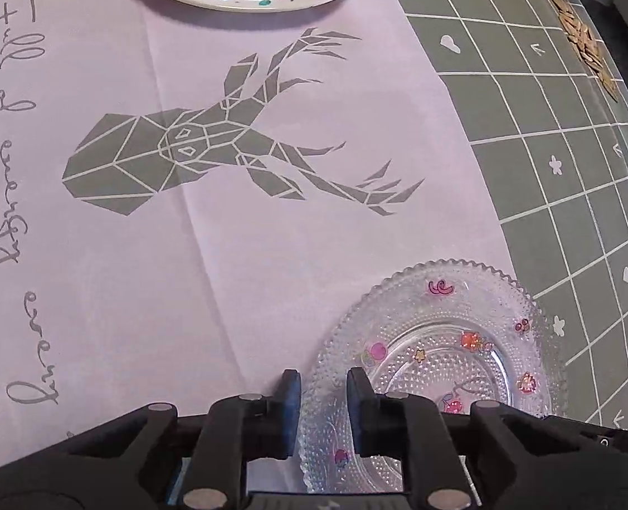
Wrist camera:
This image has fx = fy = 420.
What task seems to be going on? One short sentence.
The gripper seems to be reaching for or handling a clear glass plate on a table.
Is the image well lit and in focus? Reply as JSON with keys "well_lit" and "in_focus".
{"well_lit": true, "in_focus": true}
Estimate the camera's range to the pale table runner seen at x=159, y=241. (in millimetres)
158 mm
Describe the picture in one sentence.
A black gripper is over a clear patterned plate with small colorful decorations, on a pale cloth printed with a grey geometric deer head and cursive writing, beside a grey-green grid-patterned cloth.
